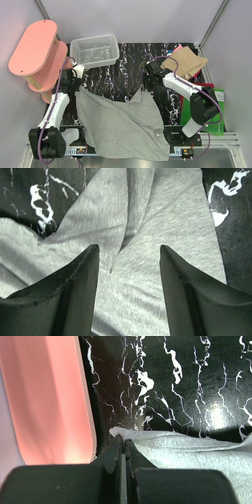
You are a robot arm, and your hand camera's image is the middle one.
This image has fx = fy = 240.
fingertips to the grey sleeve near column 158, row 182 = 7.0 cm
